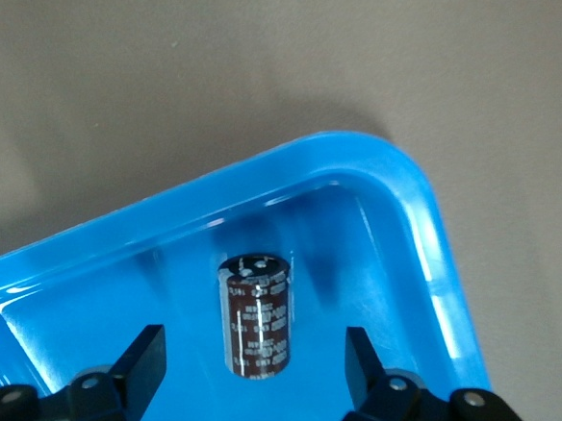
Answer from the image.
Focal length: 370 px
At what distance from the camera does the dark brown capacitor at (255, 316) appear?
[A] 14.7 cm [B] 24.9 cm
[A] 14.7 cm
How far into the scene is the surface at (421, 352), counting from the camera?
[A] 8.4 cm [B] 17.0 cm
[B] 17.0 cm
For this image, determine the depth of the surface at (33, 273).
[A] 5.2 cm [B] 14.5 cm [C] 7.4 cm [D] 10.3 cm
[B] 14.5 cm
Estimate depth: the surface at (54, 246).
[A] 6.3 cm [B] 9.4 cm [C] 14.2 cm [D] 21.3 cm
[C] 14.2 cm
